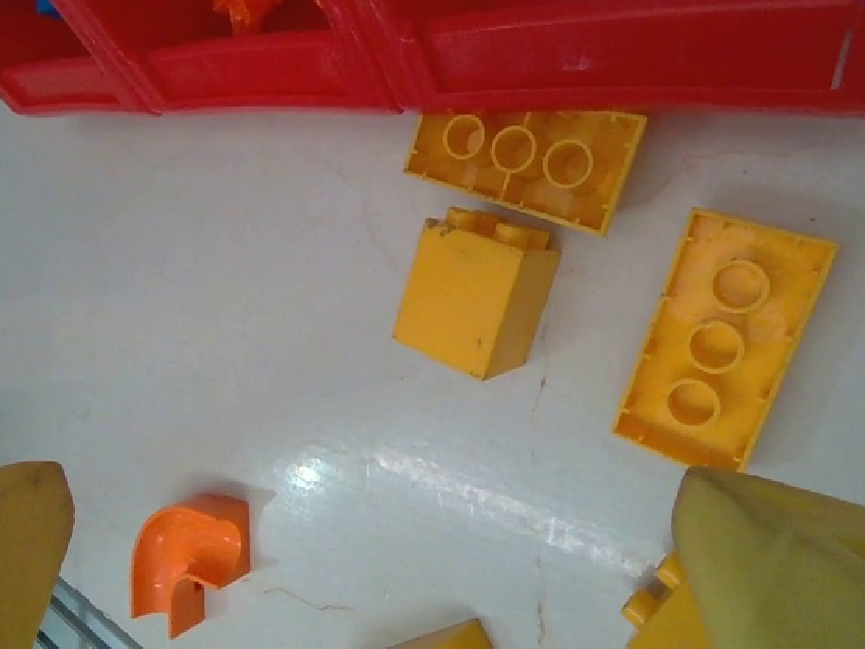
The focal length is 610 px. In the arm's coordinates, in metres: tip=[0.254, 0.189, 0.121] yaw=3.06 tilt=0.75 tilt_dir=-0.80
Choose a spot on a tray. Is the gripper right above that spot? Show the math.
Tray: pixel (616, 42)
Where the gripper would land: (578, 387)
Error right in the image ≈ 0.020 m
Error up in the image ≈ 0.086 m
Image right, in the arm's axes = (cos(yaw), sin(yaw)) = (cos(3.06), sin(3.06)) = (-0.997, 0.082)
Image up, in the arm's axes = (-sin(yaw), cos(yaw)) = (-0.082, -0.997)
Move = error right × image right + error up × image up = 0.020 × (-0.997, 0.082) + 0.086 × (-0.082, -0.997) = (-0.027, -0.084) m
Target = tip + move = (0.254, 0.189) + (-0.027, -0.084) = (0.227, 0.105) m
Length of the move = √((-0.027)² + (-0.084)²) = 0.088 m
Lined up (within 0.02 m)? 0.088 ≥ 0.02, so no
